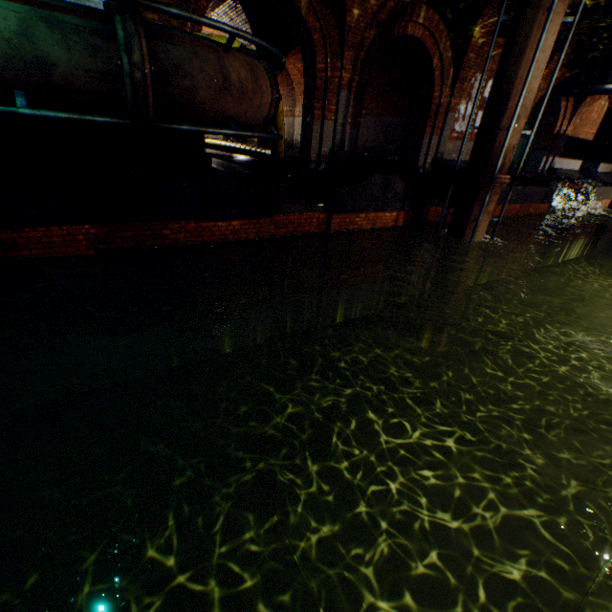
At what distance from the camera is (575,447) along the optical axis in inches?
307

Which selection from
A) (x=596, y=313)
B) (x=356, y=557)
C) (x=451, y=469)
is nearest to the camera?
(x=356, y=557)

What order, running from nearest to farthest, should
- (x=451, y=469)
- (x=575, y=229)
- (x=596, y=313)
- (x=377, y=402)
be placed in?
(x=451, y=469)
(x=377, y=402)
(x=596, y=313)
(x=575, y=229)

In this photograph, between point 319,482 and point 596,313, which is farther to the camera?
point 596,313

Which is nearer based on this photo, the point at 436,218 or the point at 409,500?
the point at 409,500

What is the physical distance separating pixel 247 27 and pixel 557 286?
18.9 metres

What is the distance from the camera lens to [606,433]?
27.0ft

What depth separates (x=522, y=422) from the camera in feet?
27.5

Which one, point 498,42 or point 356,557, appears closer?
point 356,557

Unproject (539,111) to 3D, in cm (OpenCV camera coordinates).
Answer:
(567, -472, 742)

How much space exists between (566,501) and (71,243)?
10822 mm

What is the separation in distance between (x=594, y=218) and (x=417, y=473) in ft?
68.4

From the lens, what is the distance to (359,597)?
4.76 m

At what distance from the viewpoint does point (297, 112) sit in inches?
747

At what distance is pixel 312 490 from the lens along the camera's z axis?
20.4 feet

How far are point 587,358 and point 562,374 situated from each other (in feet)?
8.04

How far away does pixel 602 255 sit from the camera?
21.7 m

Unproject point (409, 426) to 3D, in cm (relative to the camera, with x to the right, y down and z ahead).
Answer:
(268, 310, 790)

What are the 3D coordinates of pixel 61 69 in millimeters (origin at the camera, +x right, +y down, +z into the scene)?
(-2430, -2354, 3043)

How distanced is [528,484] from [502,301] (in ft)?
30.7

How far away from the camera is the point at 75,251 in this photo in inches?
213

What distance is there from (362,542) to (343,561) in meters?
0.52

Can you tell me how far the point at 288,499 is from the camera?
19.4ft
